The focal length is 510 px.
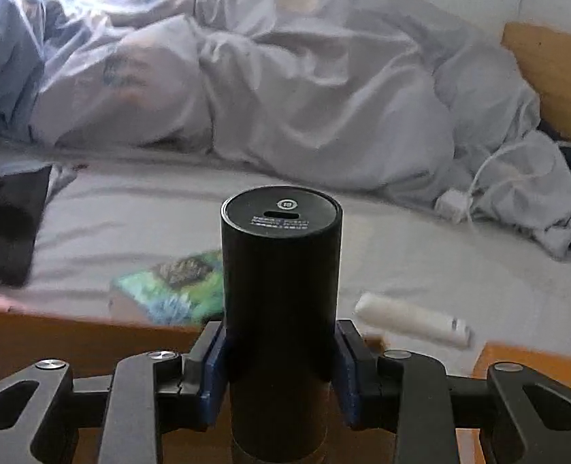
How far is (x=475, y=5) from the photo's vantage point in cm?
124.6

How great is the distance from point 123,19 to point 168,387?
101.3 centimetres

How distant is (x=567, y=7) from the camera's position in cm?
107.7

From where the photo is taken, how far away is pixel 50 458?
2.88 inches

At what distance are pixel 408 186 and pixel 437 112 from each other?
0.492ft

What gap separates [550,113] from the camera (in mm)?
1111

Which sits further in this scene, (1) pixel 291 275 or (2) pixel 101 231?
(2) pixel 101 231

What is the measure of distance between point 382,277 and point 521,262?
24.0 cm

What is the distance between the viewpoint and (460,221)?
757 mm

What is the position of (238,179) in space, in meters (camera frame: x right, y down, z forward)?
(-0.070, -0.079, 0.763)

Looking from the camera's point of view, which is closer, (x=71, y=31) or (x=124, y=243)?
(x=124, y=243)

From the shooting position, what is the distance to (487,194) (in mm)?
788

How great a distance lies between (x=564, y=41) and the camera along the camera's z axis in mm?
1060

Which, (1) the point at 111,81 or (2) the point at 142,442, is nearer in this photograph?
(2) the point at 142,442

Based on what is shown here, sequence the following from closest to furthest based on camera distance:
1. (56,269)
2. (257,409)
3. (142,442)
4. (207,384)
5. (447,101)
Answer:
1. (142,442)
2. (207,384)
3. (257,409)
4. (56,269)
5. (447,101)

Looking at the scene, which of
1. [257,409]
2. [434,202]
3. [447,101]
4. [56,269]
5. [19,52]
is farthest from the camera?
[447,101]

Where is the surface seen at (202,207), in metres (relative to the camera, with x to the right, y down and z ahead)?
(-0.108, -0.032, 0.660)

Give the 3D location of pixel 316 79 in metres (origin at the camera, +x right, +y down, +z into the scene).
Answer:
(0.051, -0.250, 0.812)

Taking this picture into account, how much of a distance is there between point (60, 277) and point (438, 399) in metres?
0.441

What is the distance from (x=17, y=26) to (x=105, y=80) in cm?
16.6

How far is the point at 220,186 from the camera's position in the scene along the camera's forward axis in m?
0.717

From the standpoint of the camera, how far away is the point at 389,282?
565 mm

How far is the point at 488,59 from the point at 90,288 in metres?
0.938
